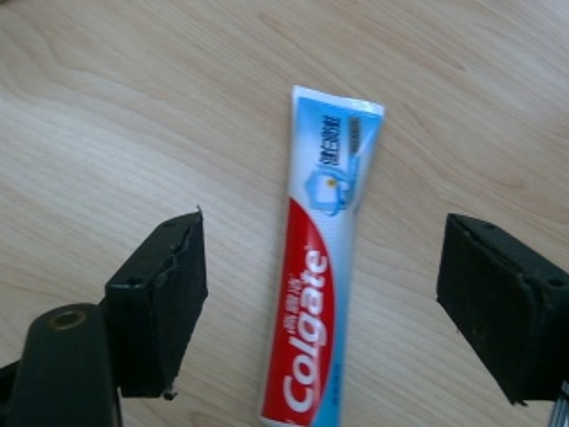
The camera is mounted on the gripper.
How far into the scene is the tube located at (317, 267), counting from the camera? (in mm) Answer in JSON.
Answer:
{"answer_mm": 191}
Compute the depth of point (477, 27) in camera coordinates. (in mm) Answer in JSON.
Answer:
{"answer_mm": 293}
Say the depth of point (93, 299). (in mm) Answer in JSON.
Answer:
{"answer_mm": 191}
